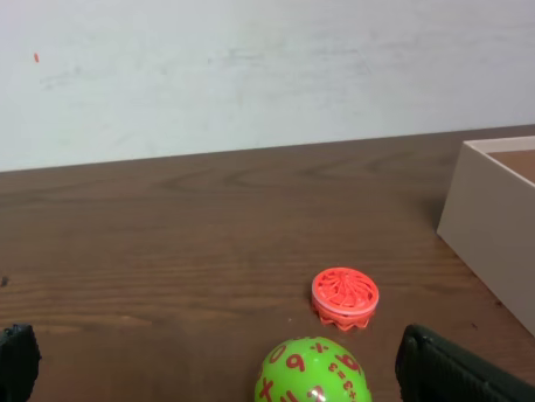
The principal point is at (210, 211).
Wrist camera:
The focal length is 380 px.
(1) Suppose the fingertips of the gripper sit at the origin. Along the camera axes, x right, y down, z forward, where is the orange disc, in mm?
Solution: (108, 34, 204)
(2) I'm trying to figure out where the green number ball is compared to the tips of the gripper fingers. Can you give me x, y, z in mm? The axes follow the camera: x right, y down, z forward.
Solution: (55, 55, 103)
